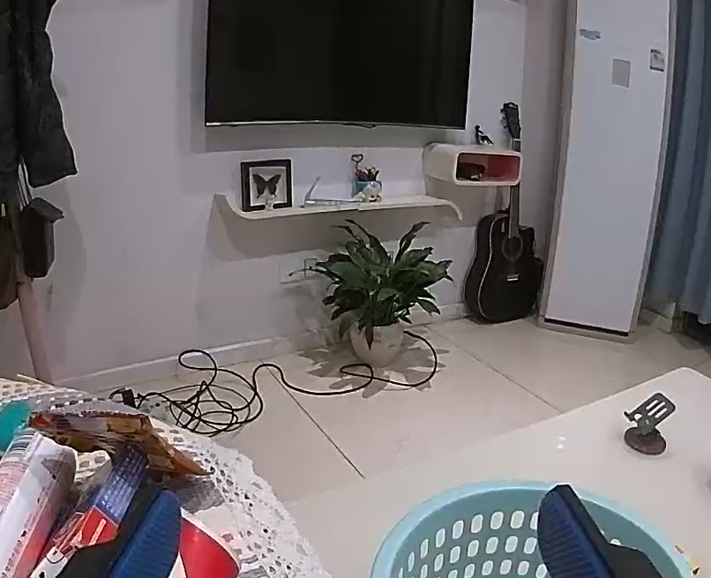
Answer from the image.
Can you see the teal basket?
Yep.
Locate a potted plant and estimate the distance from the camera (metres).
(380, 288), 1.86 meters
